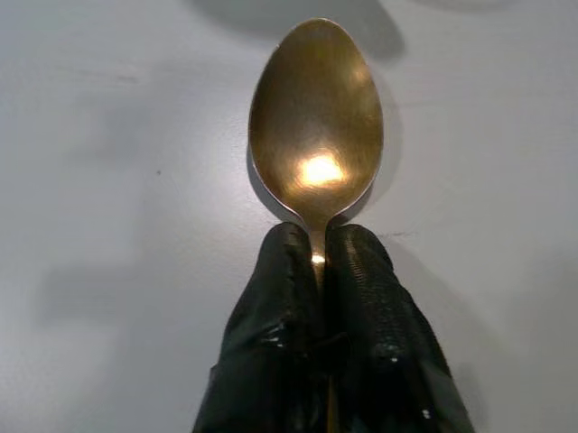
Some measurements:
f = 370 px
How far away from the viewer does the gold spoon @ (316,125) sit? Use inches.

About 4.4 in from the camera.

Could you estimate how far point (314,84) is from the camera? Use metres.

Depth: 0.113 m.

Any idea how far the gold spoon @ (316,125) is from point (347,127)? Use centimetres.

Looks like 1.0 cm.

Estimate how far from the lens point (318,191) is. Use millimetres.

Estimated at 110 mm.

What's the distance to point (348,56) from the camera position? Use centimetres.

It's about 11.4 cm away.

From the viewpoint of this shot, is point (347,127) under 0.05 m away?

no

